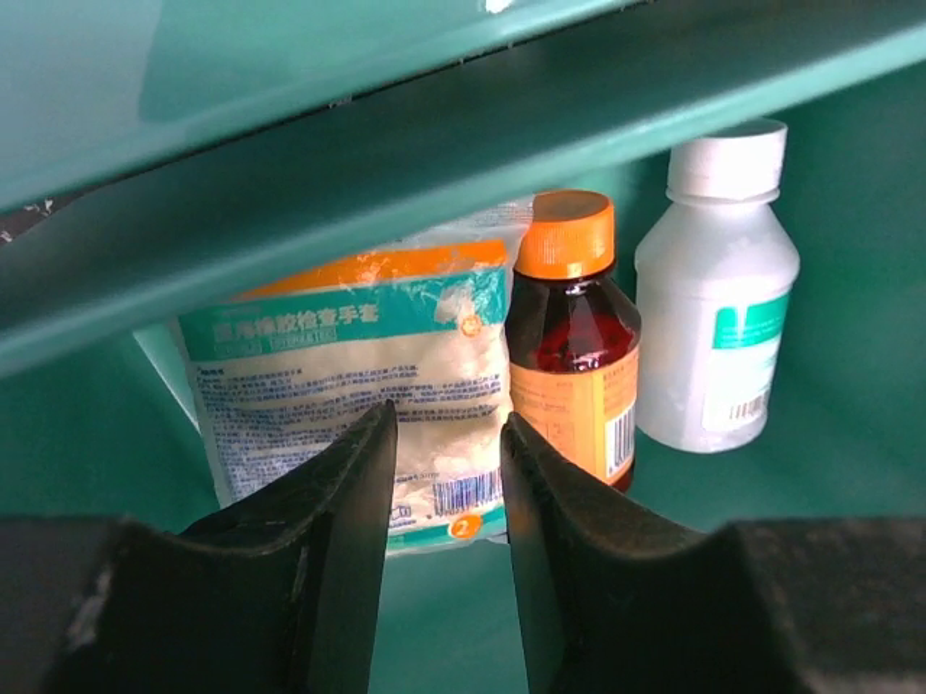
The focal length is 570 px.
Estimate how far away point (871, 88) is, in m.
0.132
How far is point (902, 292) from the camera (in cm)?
14.4
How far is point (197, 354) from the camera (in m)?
0.138
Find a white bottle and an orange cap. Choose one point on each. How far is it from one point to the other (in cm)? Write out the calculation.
White bottle: pixel (718, 263), depth ≈ 15.8 cm
Orange cap: pixel (567, 245), depth ≈ 15.0 cm
Difference in the image plane ≈ 4.4 cm
Depth difference = 15.8 - 15.0 = 0.8 cm
Straight-line distance = √(difference in the image plane² + depth difference²) = √(4.4² + 0.8²) = 4.5 cm
